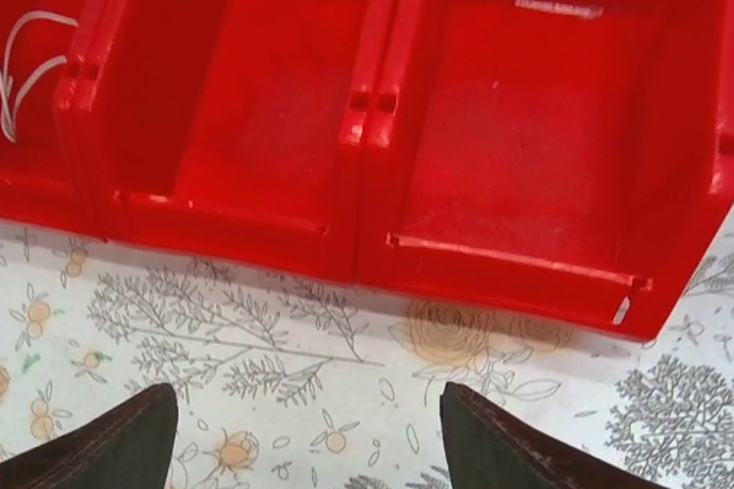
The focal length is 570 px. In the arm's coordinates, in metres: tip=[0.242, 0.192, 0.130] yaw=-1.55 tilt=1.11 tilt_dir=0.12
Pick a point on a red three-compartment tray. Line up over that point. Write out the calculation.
Red three-compartment tray: at (493, 138)
Spot straight below the gripper: (359, 424)
Error right in the image ≈ 0.069 m
Error up in the image ≈ 0.135 m
Image right, in the arm's axes = (cos(yaw), sin(yaw)) = (cos(-1.55), sin(-1.55)) = (0.021, -1.000)
Image up, in the arm's axes = (-sin(yaw), cos(yaw)) = (1.000, 0.021)
Move = error right * image right + error up * image up = 0.069 * (0.021, -1.000) + 0.135 * (1.000, 0.021) = (0.136, -0.066) m
New position = tip + move = (0.242, 0.192) + (0.136, -0.066) = (0.378, 0.126) m
Distance to move = sqrt(0.136^2 + (-0.066)^2) = 0.151 m
Already lined up (within 0.02 m)? 0.151 >= 0.02, so no
